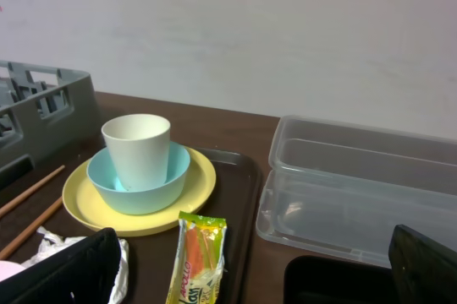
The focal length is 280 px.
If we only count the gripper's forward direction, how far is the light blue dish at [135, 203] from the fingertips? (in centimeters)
~17.8 cm
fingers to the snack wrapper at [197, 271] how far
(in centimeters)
~17.9 cm
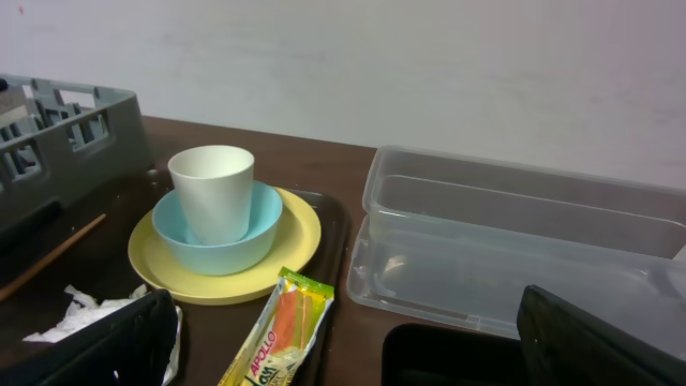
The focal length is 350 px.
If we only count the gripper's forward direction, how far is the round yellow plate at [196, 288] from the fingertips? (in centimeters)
~16.7 cm
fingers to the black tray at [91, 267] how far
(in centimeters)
~32.1 cm
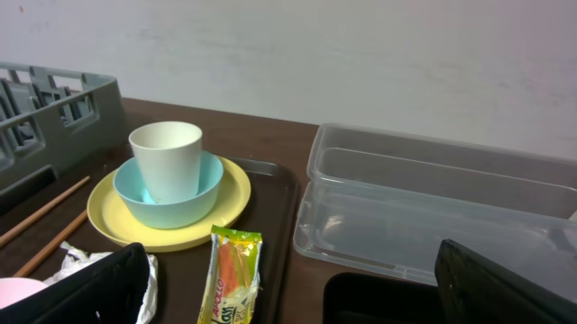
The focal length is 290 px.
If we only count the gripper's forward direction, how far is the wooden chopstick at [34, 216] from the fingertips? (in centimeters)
~19.2 cm
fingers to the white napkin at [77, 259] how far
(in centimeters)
~26.6 cm
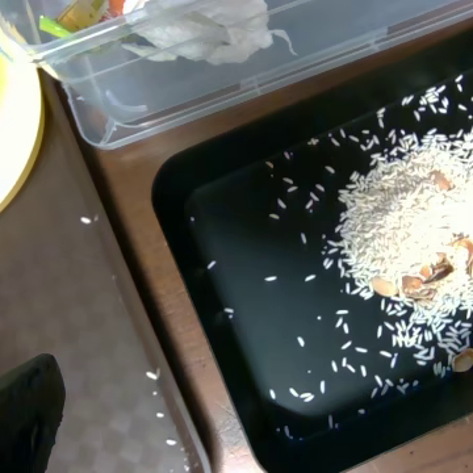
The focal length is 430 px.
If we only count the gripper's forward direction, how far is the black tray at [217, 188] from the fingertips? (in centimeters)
~19.0 cm
